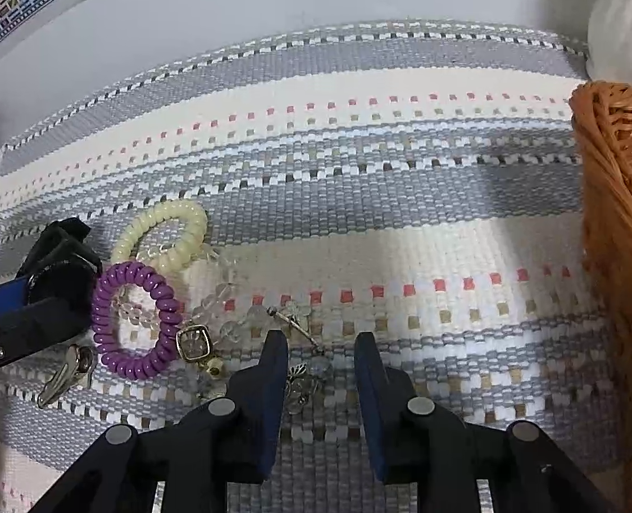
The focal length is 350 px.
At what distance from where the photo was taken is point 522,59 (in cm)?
19.5

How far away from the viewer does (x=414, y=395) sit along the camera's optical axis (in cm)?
8.6

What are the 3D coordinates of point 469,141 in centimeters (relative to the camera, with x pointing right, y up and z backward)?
(8.5, 6.4, -17.0)

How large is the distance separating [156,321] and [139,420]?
48 mm

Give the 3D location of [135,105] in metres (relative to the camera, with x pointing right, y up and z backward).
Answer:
(-0.146, 0.121, -0.233)

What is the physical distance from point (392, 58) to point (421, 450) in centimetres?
23.1

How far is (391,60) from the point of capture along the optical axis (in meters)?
0.207

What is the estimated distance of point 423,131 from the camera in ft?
0.584

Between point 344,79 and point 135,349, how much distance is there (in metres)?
0.200

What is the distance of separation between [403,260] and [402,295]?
0.016 metres

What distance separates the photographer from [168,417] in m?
0.127

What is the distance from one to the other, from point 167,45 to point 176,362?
0.857 ft

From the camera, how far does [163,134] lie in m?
0.213

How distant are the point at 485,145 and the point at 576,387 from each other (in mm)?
133

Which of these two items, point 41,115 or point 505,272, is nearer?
point 505,272

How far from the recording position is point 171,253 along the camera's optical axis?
0.153 meters

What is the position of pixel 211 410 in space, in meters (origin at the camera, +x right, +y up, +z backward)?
(-0.026, -0.038, -0.077)

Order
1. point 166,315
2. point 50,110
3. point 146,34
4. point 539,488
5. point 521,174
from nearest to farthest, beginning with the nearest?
point 539,488
point 166,315
point 521,174
point 146,34
point 50,110

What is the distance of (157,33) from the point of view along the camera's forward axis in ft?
0.750

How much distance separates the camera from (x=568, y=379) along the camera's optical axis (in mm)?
105

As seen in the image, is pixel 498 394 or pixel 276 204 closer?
pixel 498 394

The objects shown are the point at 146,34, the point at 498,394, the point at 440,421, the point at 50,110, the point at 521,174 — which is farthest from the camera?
the point at 50,110

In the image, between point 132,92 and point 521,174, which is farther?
point 132,92
